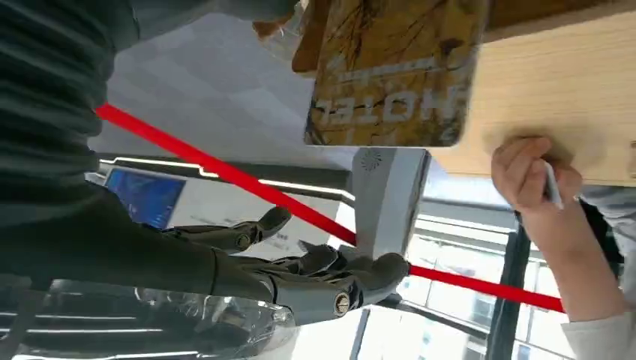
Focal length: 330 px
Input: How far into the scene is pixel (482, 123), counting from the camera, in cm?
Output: 37.0cm
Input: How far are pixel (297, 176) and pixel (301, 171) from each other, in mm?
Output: 77mm
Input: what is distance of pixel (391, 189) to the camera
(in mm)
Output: 1244mm
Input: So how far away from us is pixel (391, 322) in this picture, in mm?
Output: 3468mm
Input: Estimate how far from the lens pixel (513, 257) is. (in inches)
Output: 120.4in
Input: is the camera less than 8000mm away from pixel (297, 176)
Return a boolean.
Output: true
